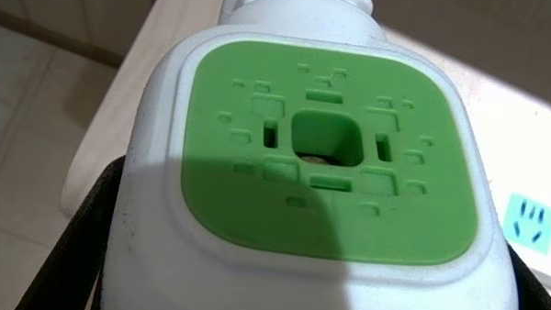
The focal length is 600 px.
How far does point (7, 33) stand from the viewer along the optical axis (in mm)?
1115

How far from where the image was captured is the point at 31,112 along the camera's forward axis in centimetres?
108.2

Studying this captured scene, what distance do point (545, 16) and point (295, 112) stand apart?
426mm

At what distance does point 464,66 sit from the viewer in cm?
42.7

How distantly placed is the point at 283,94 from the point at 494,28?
0.40 metres

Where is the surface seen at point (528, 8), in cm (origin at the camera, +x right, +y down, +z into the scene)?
(18.0, -10.4, 45.1)

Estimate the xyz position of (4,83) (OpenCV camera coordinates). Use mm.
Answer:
(-511, -136, 1088)

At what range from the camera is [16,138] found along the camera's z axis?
106.4 centimetres

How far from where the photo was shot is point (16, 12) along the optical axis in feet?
3.40

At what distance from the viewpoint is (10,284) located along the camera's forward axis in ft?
3.28

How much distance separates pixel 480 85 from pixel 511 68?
28 mm

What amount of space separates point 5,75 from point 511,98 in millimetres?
951

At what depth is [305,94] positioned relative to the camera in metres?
0.08

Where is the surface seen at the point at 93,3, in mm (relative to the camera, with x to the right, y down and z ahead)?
(-286, -237, 925)

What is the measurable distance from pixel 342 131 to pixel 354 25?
3.1cm

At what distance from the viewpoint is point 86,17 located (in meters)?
0.98

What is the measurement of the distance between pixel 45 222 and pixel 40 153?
12.9cm

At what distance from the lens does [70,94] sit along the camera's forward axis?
43.49 inches
